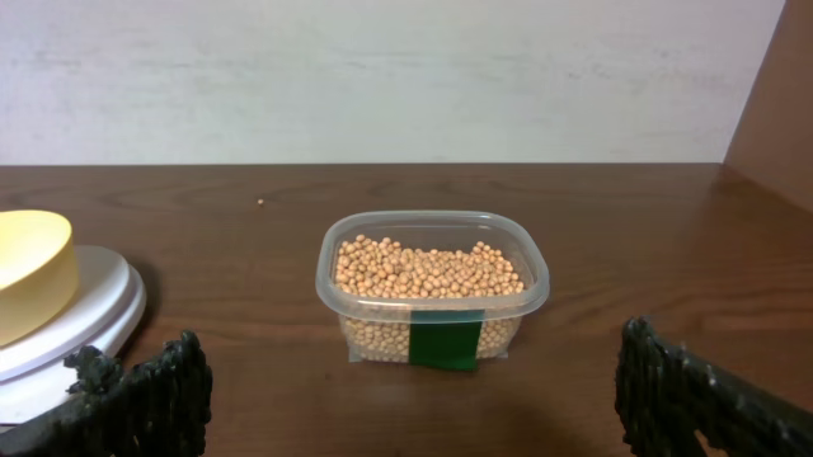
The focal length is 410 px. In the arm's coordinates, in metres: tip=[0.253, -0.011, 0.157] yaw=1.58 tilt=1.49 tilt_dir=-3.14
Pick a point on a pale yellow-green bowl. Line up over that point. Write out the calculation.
Pale yellow-green bowl: at (28, 288)
Where the gripper would land: below the picture
Gap right in the picture ≈ -0.229 m
Gap up in the picture ≈ 0.133 m
Picture right, in the arm's axes = (cos(yaw), sin(yaw)) = (cos(1.58), sin(1.58)) = (-0.009, 1.000)
Picture up, in the arm's axes = (-sin(yaw), cos(yaw)) = (-1.000, -0.009)
Move = gap right · picture right + gap up · picture up = -0.229 · (-0.009, 1.000) + 0.133 · (-1.000, -0.009) = (-0.131, -0.230) m
New position = tip + move = (0.253, -0.011) + (-0.131, -0.230) = (0.122, -0.241) m
Length of the move = √((-0.131)² + (-0.230)²) = 0.265 m
Lined up before the move (within 0.02 m)? 0.265 ≥ 0.02, so no
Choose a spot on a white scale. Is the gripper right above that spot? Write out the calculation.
White scale: at (89, 305)
Where the gripper would land: below the picture
Gap right in the picture ≈ -0.225 m
Gap up in the picture ≈ 0.162 m
Picture right, in the arm's axes = (cos(yaw), sin(yaw)) = (cos(1.58), sin(1.58)) = (-0.009, 1.000)
Picture up, in the arm's axes = (-sin(yaw), cos(yaw)) = (-1.000, -0.009)
Move = gap right · picture right + gap up · picture up = -0.225 · (-0.009, 1.000) + 0.162 · (-1.000, -0.009) = (-0.160, -0.226) m
New position = tip + move = (0.253, -0.011) + (-0.160, -0.226) = (0.093, -0.237) m
Length of the move = √((-0.160)² + (-0.226)²) = 0.277 m
Lined up (within 0.02 m)? 0.277 ≥ 0.02, so no
